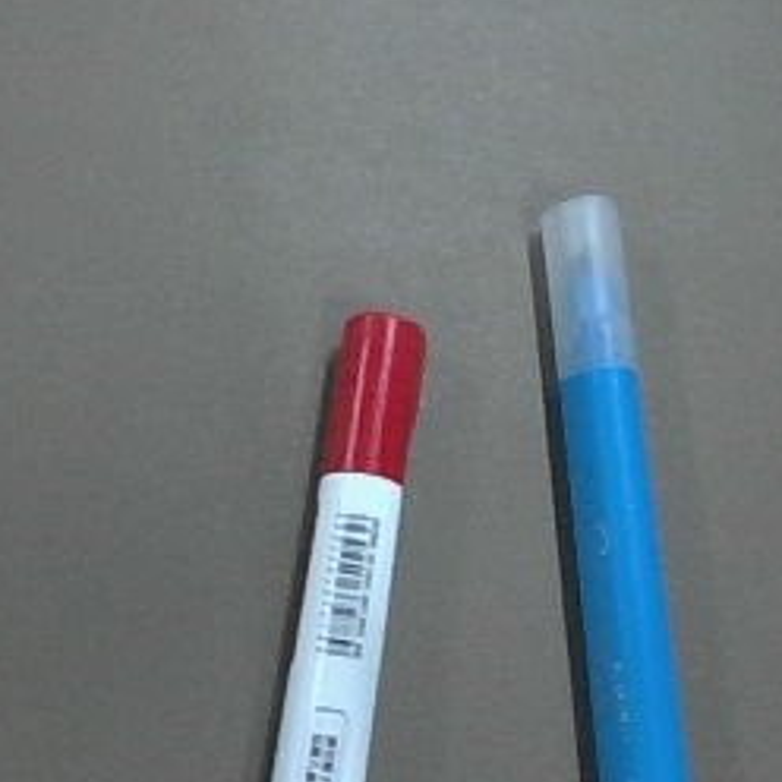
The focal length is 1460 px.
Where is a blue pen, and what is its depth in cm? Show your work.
Location: (622, 591)
Endpoints: (577, 579), (659, 570)
Apparent size = √((659 - 577)² + (579 - 570)²) = 82 px
Physical size ≈ 1.4 cm
Depth = focal length · physical size / apparent size = 1460 · 1.4 / 82 = 24.9 cm
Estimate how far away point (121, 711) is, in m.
0.246
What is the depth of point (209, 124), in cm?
29.3
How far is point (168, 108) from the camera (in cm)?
29.3
